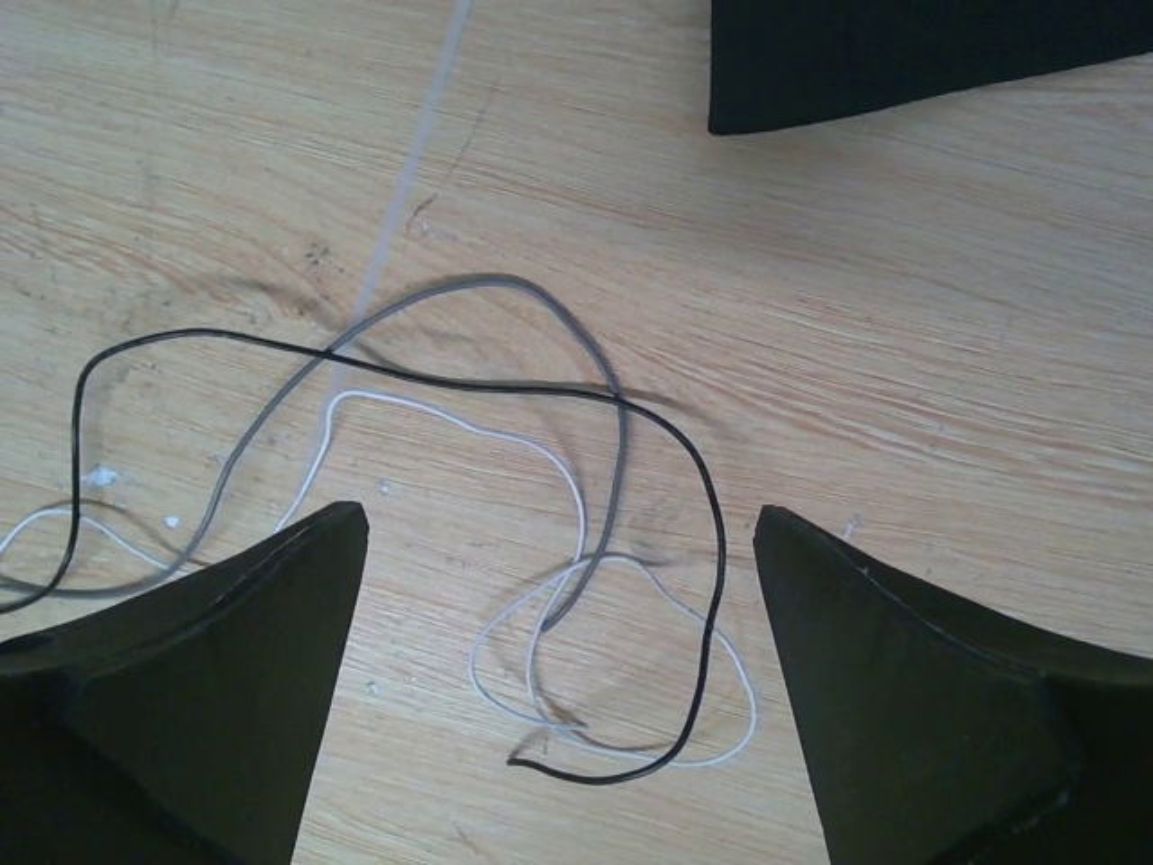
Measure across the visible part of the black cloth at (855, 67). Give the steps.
True span ≈ 11.4 cm
Endpoints: (712, 67), (1074, 67)
Apparent span = 1074 - 712 = 362 px
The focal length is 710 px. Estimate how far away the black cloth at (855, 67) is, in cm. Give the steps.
Distance = focal length * true span / apparent span = 710 * 11.4 / 362 = 22.4 cm
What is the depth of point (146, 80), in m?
0.259
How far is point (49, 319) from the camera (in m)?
0.278
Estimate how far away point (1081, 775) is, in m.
0.054
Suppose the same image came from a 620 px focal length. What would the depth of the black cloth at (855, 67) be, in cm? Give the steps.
Distance = focal length * true span / apparent span = 620 * 11.4 / 362 = 19.5 cm
